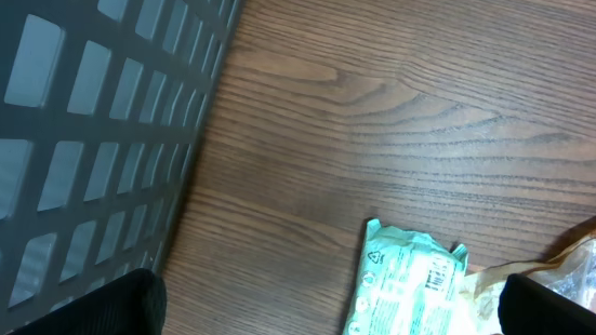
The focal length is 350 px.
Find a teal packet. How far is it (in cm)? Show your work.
Location: (410, 273)
Endpoints: (355, 288), (451, 312)
Size in the image = √((451 − 355)² + (312 − 288)²) = 99 px
Actual size ≈ 7.1 cm
Distance = focal length × actual size / size in the image = 350 × 7.1 / 99 = 25.1 cm
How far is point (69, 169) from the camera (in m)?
0.146
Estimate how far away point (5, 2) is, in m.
0.101
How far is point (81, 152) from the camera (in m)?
0.150
